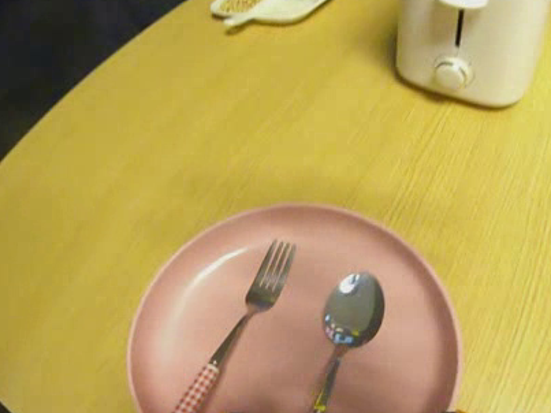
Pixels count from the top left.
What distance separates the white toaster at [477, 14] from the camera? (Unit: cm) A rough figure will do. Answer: 30
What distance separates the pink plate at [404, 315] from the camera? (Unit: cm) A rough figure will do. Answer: 26
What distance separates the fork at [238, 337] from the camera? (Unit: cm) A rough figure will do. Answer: 28
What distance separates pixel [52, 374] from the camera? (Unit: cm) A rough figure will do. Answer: 29
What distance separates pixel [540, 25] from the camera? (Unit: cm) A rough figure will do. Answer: 30
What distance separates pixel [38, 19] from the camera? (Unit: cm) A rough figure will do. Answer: 76
